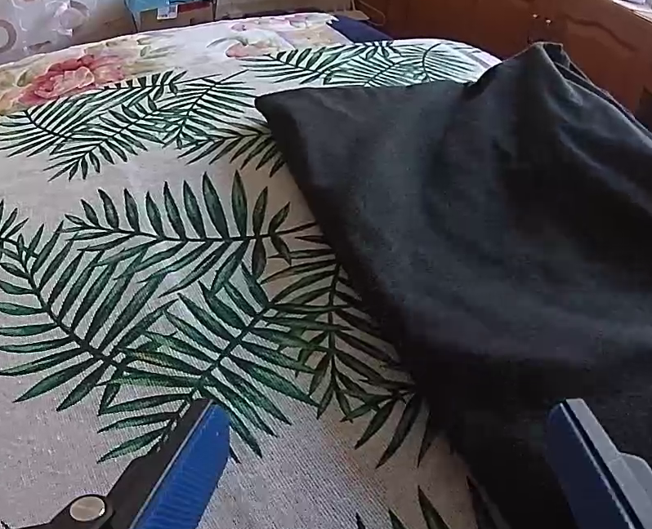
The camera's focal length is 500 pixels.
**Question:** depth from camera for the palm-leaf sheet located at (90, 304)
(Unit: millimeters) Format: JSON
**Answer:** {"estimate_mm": 202}

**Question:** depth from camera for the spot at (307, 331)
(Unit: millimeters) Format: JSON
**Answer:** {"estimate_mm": 197}

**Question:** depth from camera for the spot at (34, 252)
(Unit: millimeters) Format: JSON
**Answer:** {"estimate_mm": 223}

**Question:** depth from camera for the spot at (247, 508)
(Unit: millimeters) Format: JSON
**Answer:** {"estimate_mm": 144}

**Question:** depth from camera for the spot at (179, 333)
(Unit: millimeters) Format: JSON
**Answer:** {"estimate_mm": 192}

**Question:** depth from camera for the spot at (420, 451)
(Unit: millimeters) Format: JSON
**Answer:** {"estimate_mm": 161}

